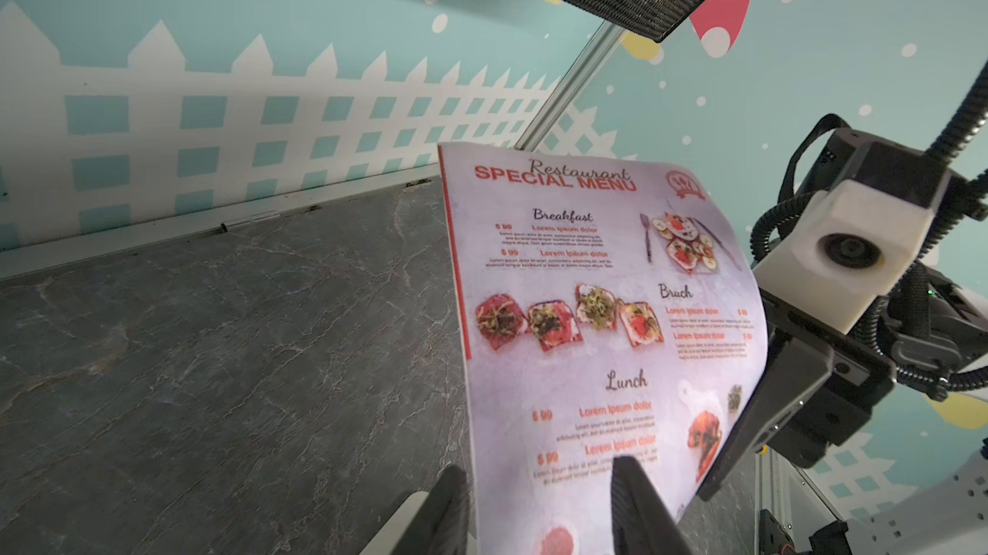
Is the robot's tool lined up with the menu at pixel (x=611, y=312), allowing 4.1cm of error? Yes
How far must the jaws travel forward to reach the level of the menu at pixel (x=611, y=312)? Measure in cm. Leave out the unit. 5.3
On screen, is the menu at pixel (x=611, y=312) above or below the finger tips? Above
